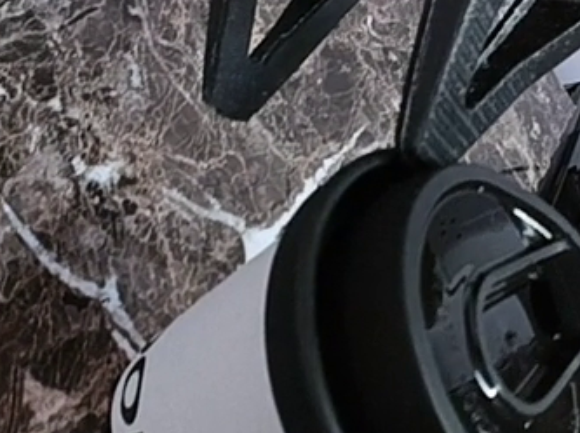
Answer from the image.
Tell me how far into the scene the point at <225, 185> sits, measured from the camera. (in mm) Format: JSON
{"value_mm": 234}
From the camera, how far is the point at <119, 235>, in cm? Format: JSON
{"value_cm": 19.9}
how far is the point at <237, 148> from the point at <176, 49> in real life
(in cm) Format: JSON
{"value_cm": 5.0}
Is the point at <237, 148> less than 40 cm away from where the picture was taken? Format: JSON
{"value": true}
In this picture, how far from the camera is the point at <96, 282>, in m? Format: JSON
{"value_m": 0.187}
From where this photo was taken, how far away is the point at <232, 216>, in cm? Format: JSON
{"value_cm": 23.1}
